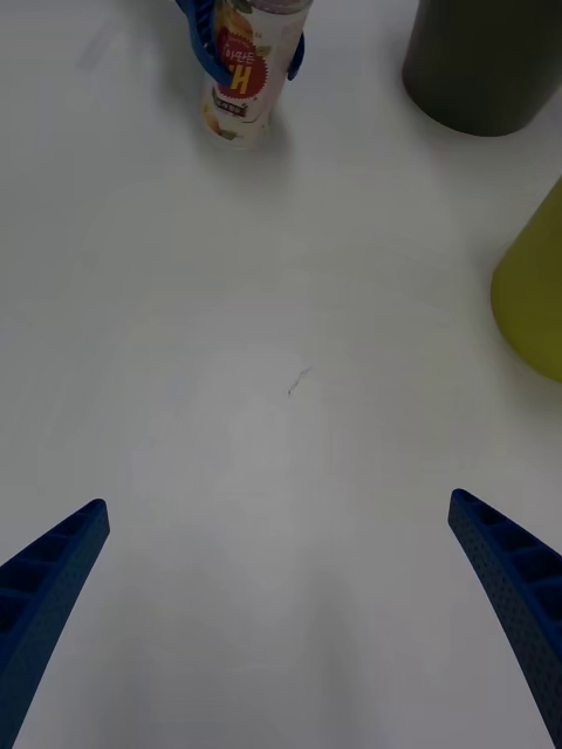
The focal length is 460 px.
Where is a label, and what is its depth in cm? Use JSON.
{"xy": [258, 55], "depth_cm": 35.1}
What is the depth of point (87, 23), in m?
0.47
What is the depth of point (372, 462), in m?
0.33
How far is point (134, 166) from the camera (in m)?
0.41
